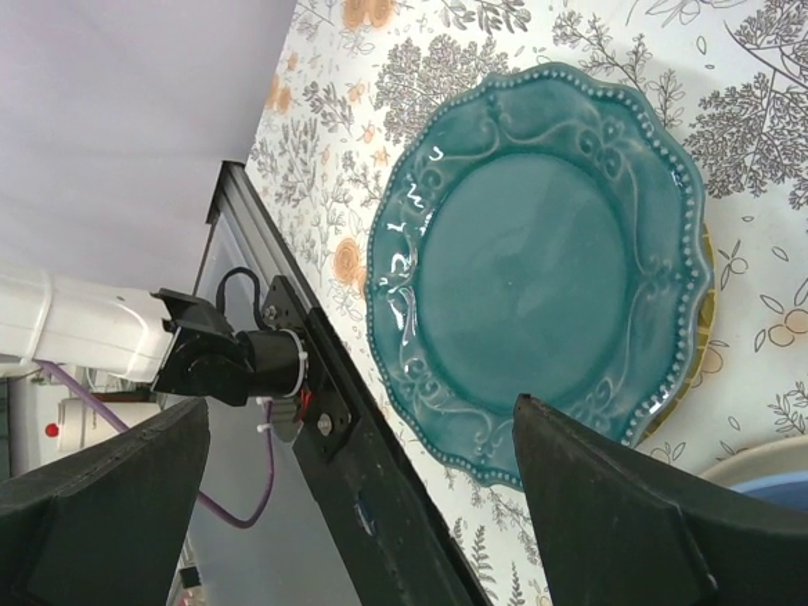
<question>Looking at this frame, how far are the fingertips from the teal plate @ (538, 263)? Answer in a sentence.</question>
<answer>The gap between the jaw tips and the teal plate @ (538, 263) is about 16 centimeters.</answer>
